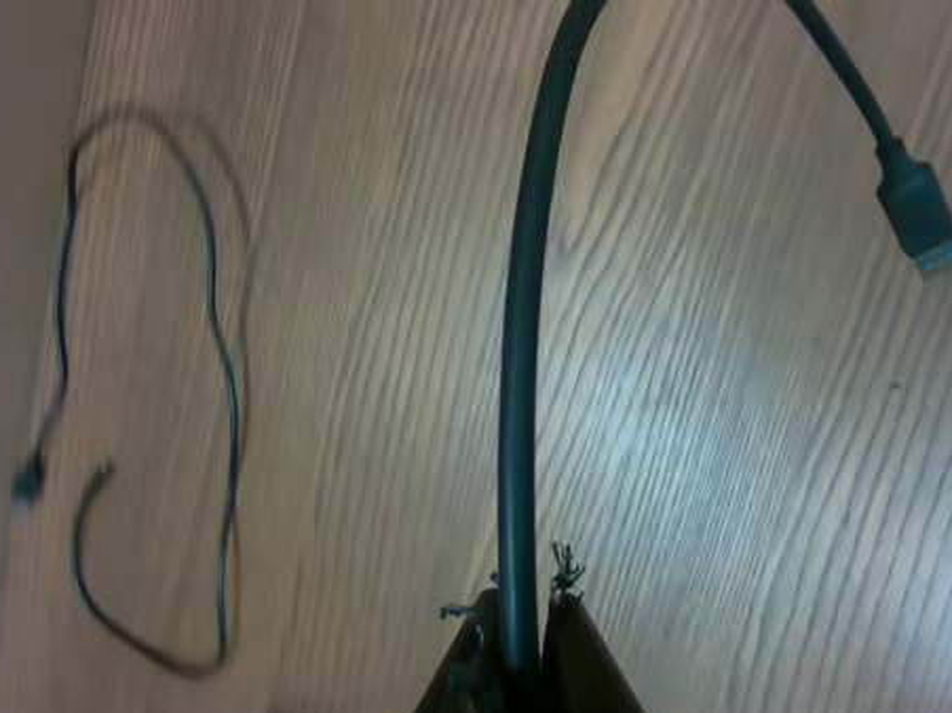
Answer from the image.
(1) How far into the scene is the plug at (910, 190), counting from the camera?
Solution: Approximately 34.5 cm.
(2) Roughly how long would you say the plug at (910, 190) is?
Solution: Approximately 7.0 cm.
